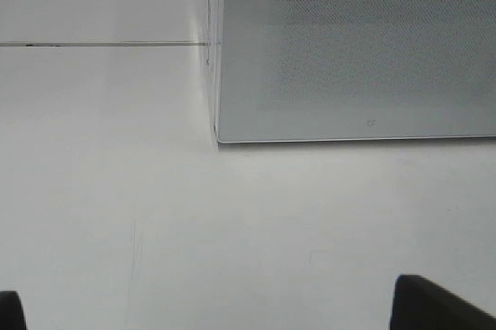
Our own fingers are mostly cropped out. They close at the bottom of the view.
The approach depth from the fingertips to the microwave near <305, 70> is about 39.0 cm.
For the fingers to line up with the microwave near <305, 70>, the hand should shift 10.2 cm right.
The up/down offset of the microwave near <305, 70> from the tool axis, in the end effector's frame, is 3.2 cm up.
